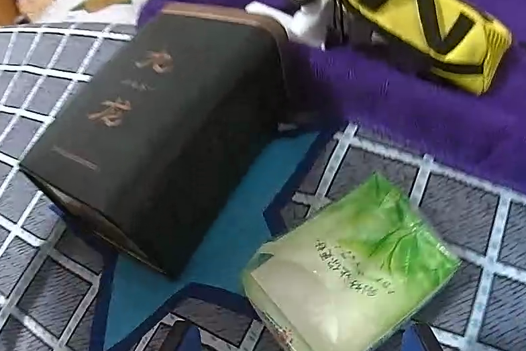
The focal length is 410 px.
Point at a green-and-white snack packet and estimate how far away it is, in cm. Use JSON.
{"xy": [343, 281], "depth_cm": 14.9}
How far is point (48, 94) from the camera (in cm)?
26.4
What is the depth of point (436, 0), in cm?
21.5
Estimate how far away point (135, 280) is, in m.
0.187
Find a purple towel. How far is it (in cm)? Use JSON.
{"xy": [514, 135], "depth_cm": 16.4}
